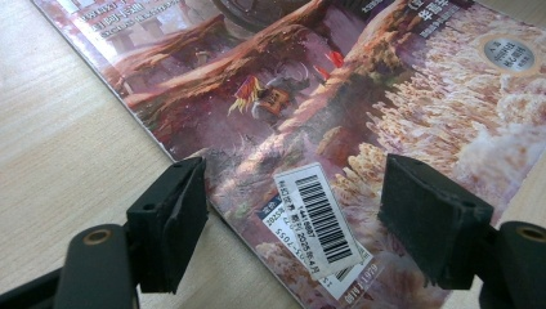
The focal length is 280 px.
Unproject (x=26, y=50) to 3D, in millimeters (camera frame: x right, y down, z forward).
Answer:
(-125, -53, 140)

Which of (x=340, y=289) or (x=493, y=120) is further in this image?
(x=493, y=120)

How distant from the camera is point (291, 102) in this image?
0.428 feet

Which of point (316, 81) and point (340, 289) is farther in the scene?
point (316, 81)

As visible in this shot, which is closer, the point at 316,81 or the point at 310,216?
the point at 310,216

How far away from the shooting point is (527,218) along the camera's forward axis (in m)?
0.11

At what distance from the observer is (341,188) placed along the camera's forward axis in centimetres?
11.3

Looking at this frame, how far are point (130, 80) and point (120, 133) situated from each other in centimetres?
2.8

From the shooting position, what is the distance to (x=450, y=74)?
0.471 feet

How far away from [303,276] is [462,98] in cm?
11.5

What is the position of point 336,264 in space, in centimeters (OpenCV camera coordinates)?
(2.3, 4.0, 10.0)

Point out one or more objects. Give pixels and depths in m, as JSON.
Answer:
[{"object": "barcode sticker", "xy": [318, 218], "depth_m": 0.107}]

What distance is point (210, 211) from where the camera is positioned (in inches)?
4.25

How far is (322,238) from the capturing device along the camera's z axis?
0.342ft

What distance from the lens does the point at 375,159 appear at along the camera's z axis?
110 millimetres

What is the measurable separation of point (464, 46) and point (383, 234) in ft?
0.41

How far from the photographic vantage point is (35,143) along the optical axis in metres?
0.12
